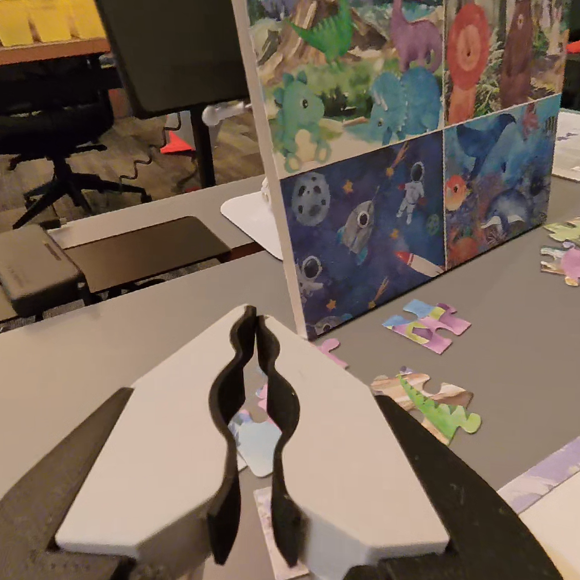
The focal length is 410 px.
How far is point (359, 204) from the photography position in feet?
0.985

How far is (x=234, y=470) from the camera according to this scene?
0.234 feet

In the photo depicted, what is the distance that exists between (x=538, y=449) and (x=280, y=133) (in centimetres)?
22.6

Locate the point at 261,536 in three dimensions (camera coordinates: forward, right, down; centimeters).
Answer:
(18.0, -1.4, 11.8)

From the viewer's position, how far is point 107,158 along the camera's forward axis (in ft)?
9.627

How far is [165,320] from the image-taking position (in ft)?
1.045

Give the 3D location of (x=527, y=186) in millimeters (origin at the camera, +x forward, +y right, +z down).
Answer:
(412, 213, -88)

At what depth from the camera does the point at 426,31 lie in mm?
307

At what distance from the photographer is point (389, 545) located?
0.197ft

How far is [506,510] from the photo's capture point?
67 mm

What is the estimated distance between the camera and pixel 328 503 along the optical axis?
6.6cm

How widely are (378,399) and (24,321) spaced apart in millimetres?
333

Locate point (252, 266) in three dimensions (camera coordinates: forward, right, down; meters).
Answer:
(0.385, -0.036, -0.017)

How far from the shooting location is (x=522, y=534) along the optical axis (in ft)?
0.208
